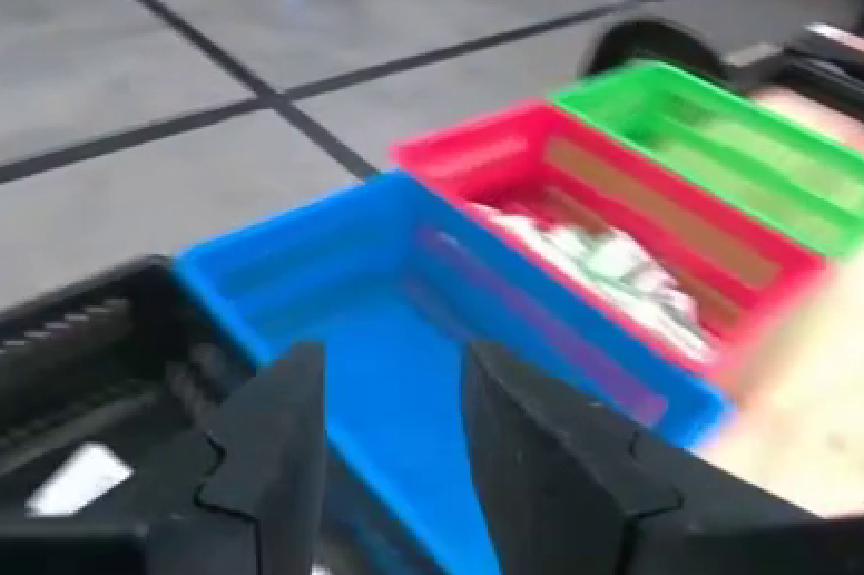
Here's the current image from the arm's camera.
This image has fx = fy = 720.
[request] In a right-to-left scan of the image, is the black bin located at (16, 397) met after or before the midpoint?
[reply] After.
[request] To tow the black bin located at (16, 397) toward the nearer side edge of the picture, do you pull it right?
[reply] No.
